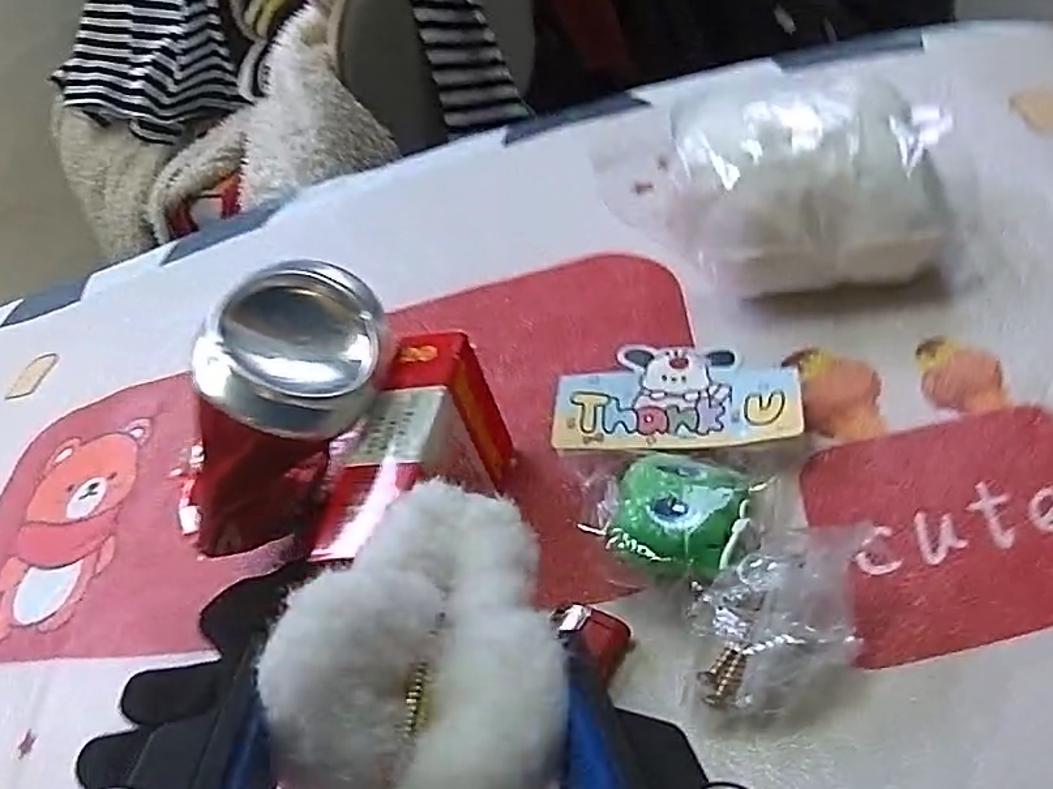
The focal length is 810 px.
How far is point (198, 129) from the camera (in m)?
0.861
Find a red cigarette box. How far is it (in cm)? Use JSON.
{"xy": [418, 446], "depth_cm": 22.3}
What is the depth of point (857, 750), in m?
0.167
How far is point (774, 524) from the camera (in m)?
0.222
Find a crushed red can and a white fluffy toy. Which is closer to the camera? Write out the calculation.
Crushed red can: pixel (274, 407), depth ≈ 22.0 cm
White fluffy toy: pixel (405, 733), depth ≈ 11.2 cm
Compare the depths: 11.2 < 22.0
Answer: white fluffy toy
